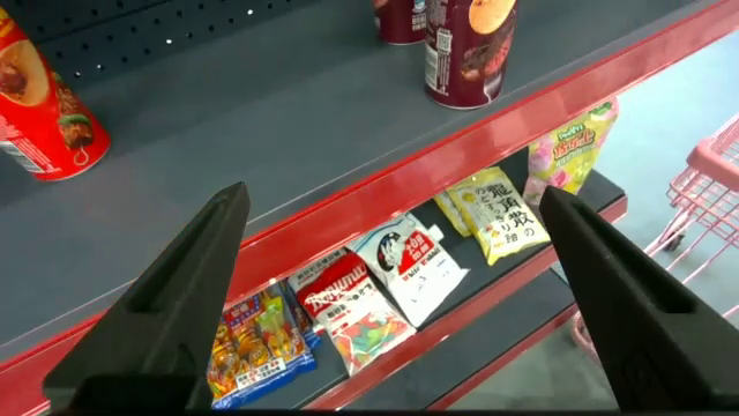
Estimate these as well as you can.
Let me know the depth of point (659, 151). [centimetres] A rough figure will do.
146 centimetres, roughly.
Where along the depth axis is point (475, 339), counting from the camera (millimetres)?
Approximately 997 millimetres.
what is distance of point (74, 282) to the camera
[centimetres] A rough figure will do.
Roughly 25 centimetres.
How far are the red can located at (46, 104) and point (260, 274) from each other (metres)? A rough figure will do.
Approximately 0.21 metres.
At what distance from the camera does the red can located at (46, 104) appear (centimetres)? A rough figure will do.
28 centimetres, roughly.
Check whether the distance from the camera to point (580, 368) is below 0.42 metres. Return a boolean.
false
